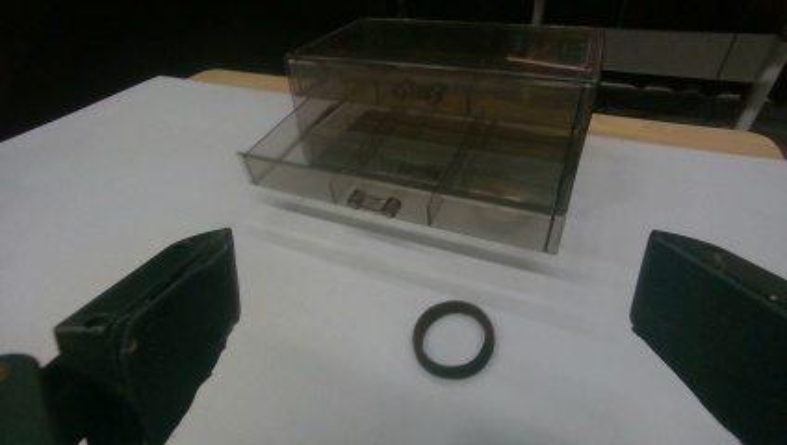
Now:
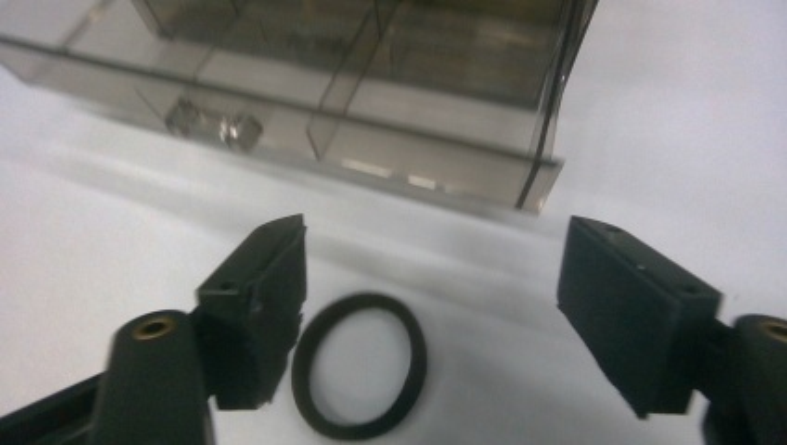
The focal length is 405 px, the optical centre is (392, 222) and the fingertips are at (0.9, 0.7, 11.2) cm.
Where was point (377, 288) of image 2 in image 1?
[461, 299]
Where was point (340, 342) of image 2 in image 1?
[438, 330]
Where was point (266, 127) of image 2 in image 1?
[402, 204]
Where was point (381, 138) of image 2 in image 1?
[468, 207]
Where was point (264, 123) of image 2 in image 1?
[402, 202]
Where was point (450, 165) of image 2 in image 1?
[502, 228]
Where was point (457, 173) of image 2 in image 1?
[506, 233]
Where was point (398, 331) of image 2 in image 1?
[474, 325]
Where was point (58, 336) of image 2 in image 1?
[263, 319]
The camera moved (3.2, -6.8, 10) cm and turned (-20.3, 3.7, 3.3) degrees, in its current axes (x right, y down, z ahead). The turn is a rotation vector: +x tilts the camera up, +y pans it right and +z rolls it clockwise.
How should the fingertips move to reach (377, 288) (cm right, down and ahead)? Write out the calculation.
Match in image 1: (461, 299)
Lens distortion: small
With the camera's turn undone = (461, 299) rotated by (20.3, -3.7, -3.3) degrees = (434, 151)
Shift in y = 151 - 288 = -137 px
Pixels from centre = 151 - 222 = -71 px
Depth = (focal length * move down - pixels from centre * move ahead) / shift = (405 * (-6.8) - (-71) * 10) / (-137) = (-2754 - (-710)) / (-137) = -2044 / (-137) = 14.9 cm
Right of the camera = (x - centre x) * depth / focal length = (377 - 392) * 14.9 / 405 = -0.6 cm
Down from the camera = (y - centre y) * depth / focal length = (288 - 222) * 14.9 / 405 = 2.4 cm
Offset = (right, down, depth) - fingertips = (-0.6, 2.4, 14.9) - (0.9, 0.7, 11.2) = (-1.5, 1.7, 3.7) cm
Between the fingers? no
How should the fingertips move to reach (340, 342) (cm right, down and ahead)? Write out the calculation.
Match in image 1: (438, 330)
Lens distortion: small
With the camera's turn undone = (438, 330) rotated by (20.3, -3.7, -3.3) degrees = (412, 182)
Shift in y = 182 - 342 = -160 px
Pixels from centre = 182 - 222 = -40 px
Depth = (focal length * move down - pixels from centre * move ahead) / shift = (405 * (-6.8) - (-40) * 10) / (-160) = (-2754 - (-400)) / (-160) = -2354 / (-160) = 14.7 cm
Right of the camera = (x - centre x) * depth / focal length = (340 - 392) * 14.7 / 405 = -1.9 cm
Down from the camera = (y - centre y) * depth / focal length = (342 - 222) * 14.7 / 405 = 4.4 cm
Offset = (right, down, depth) - fingertips = (-1.9, 4.4, 14.7) - (0.9, 0.7, 11.2) = (-2.8, 3.7, 3.5) cm
Between the fingers? no
